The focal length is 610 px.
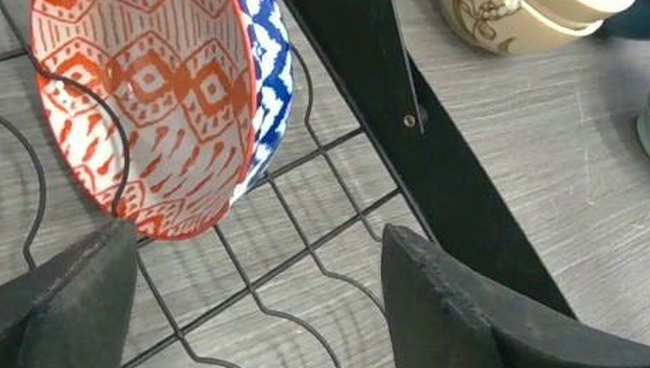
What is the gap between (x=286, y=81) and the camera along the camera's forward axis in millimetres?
192

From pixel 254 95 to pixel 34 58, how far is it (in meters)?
0.115

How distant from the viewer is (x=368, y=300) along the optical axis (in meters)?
0.305

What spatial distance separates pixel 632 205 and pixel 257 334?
324 mm

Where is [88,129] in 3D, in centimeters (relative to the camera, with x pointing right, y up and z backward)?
(-9.6, 2.2, -24.1)

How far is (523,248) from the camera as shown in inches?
10.94

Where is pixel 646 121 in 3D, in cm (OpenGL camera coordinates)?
(24.5, 4.9, -49.1)

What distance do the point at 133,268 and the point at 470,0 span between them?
30.6 centimetres

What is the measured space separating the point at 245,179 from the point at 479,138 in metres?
0.247

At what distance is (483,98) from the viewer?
0.418 m

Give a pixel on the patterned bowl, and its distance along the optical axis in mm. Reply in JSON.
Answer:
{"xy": [149, 64], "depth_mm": 244}

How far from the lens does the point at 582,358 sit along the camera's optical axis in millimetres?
70

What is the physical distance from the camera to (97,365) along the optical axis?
0.366 ft

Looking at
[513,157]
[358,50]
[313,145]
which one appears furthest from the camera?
[513,157]

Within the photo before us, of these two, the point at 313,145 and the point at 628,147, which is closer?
the point at 313,145

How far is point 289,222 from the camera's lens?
0.967 feet

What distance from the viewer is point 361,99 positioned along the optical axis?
0.998 ft

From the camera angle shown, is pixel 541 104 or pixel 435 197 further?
pixel 541 104
